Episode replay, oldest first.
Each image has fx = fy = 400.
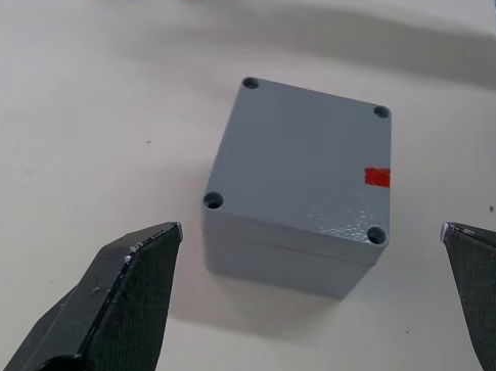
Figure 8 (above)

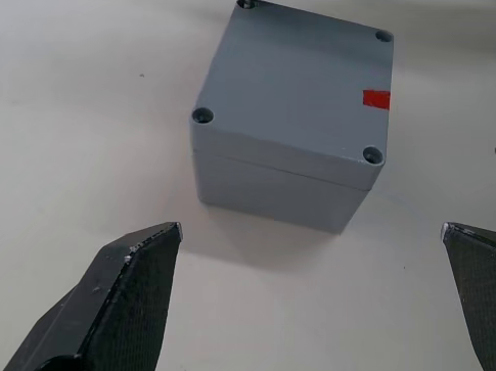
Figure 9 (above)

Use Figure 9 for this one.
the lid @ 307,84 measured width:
7.1 centimeters
